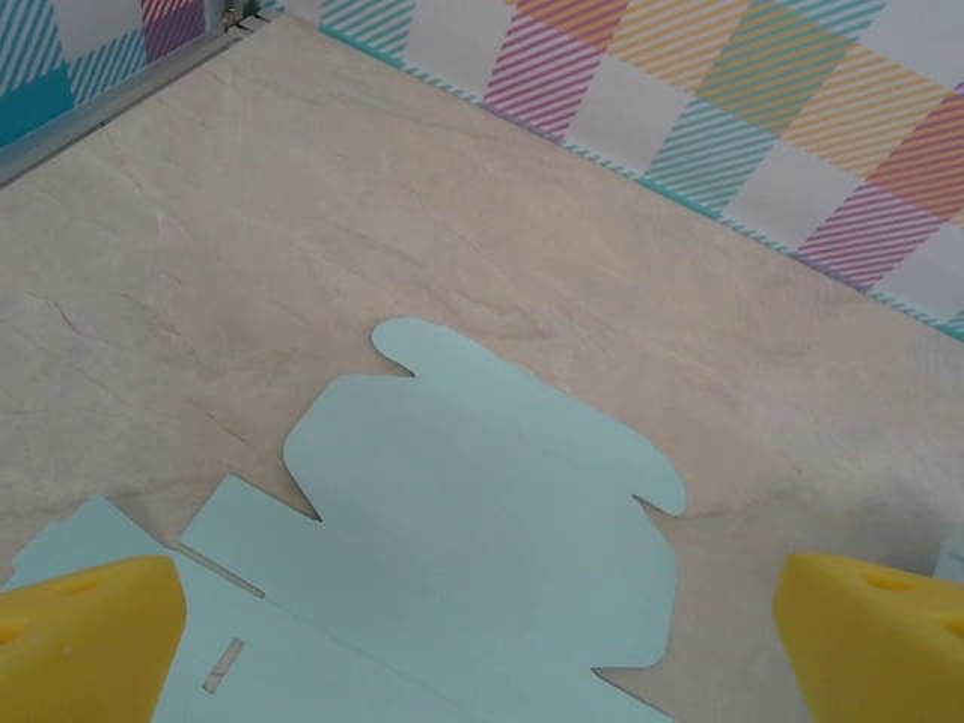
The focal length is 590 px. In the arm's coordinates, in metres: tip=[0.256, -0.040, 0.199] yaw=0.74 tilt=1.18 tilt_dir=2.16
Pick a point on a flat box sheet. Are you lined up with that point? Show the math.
Flat box sheet: pixel (482, 514)
Going straight down, the gripper lands: below the image
Error right in the image: about 0.068 m
Error up in the image: about 0.103 m
Image right, in the arm's axes = (cos(yaw), sin(yaw)) = (cos(0.74), sin(0.74)) = (0.738, 0.674)
Image up, in the arm's axes = (-sin(yaw), cos(yaw)) = (-0.674, 0.738)
Move = error right * image right + error up * image up = 0.068 * (0.738, 0.674) + 0.103 * (-0.674, 0.738) = (-0.019, 0.122) m
New position = tip + move = (0.256, -0.040) + (-0.019, 0.122) = (0.237, 0.082) m
Length of the move = sqrt((-0.019)^2 + 0.122^2) = 0.123 m
Lined up (within 0.02 m)? 0.123 >= 0.02, so no
